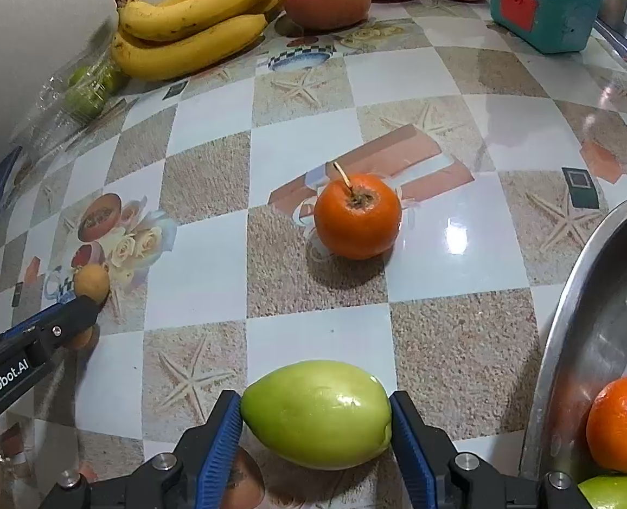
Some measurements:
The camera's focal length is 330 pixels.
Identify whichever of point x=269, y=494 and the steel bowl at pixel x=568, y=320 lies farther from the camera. Point x=269, y=494.
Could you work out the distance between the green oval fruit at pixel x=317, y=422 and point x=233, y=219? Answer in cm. 12 cm.
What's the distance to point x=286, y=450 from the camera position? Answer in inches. 4 in.
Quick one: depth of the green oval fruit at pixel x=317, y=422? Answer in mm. 92 mm.
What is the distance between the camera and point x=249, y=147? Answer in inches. 8 in.
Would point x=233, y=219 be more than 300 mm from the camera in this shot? No.
